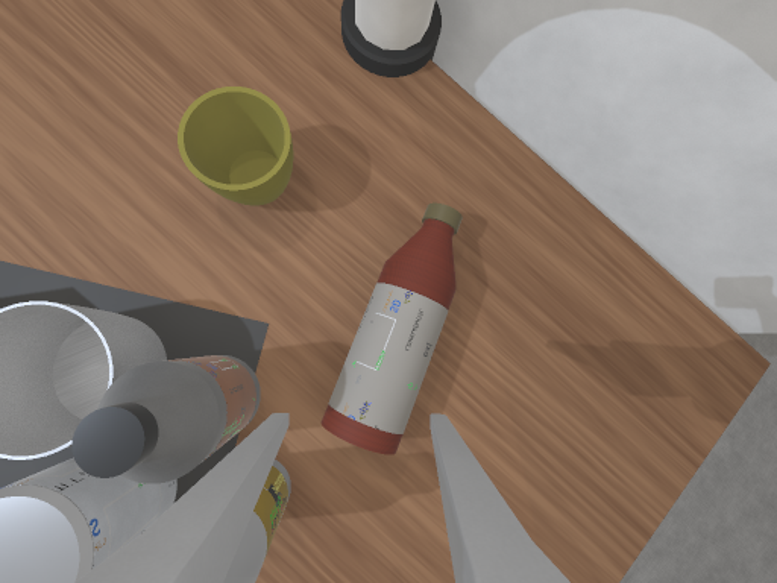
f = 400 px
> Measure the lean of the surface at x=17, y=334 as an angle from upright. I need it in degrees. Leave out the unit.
2
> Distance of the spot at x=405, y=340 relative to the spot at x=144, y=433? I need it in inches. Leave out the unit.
6.4
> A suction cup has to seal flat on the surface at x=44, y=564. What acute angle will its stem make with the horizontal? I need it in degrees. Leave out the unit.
90
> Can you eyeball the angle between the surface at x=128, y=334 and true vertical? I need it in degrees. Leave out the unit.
2
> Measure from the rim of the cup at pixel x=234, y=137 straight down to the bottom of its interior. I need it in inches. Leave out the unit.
2.6
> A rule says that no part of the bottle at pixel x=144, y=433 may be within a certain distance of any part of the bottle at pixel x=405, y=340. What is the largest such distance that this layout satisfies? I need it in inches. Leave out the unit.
2.1
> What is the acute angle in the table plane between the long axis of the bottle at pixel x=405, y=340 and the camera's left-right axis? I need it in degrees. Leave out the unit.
69
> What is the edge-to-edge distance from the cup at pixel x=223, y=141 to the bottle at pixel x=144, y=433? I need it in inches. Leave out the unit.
4.5
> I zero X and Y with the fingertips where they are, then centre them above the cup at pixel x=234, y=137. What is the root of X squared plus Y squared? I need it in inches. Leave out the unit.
7.2
